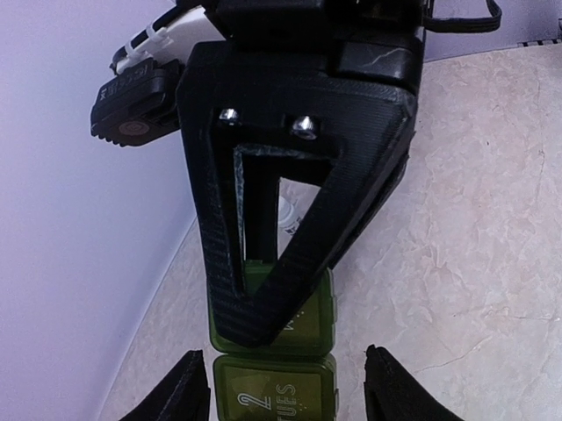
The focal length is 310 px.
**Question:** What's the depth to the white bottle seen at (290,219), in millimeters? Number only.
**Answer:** 399

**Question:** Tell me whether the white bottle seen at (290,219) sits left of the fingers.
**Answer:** No.

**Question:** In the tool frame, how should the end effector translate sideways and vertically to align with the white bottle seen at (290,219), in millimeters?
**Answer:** 10 right, 98 down

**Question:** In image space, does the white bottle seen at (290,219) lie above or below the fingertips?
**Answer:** Above.

